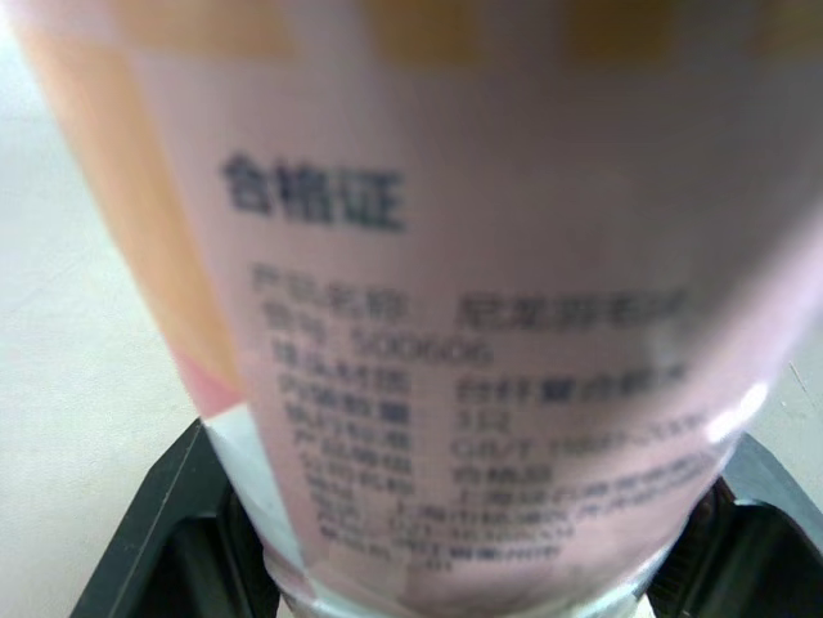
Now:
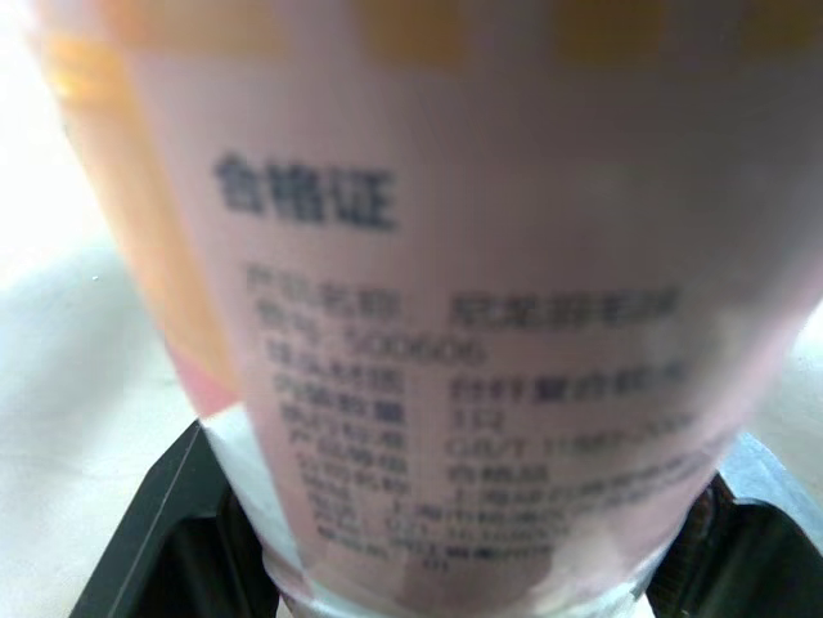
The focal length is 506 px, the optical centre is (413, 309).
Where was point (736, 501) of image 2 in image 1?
on the gripper
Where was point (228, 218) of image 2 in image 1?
moved
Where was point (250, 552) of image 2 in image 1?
on the gripper
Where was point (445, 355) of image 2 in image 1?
moved
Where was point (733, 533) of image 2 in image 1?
on the gripper
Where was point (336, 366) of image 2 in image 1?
moved
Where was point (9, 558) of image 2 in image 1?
[25, 174]
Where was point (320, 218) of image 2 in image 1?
moved
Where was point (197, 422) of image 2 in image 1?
on the gripper
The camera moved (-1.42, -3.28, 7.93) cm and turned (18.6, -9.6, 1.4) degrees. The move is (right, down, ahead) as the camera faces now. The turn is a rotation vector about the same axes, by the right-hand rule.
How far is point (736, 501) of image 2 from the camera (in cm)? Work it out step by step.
In image 1: it moves with the camera, so can't triangulate
Depth by eye ~ 6.0 cm
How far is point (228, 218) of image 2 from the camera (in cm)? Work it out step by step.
In image 1: it moved, so can't triangulate
Depth by eye ~ 4.4 cm
